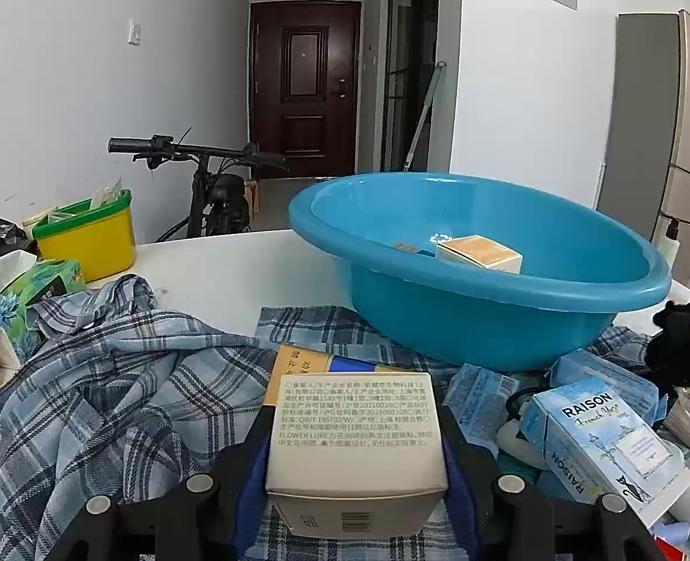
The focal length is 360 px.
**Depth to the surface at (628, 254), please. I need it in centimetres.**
27 centimetres

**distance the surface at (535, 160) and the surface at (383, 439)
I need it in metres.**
1.79 metres

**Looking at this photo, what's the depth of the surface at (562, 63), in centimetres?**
126 centimetres

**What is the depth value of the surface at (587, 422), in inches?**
5 inches

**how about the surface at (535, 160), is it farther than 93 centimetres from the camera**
yes

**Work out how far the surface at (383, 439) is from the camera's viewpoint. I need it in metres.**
0.09 metres

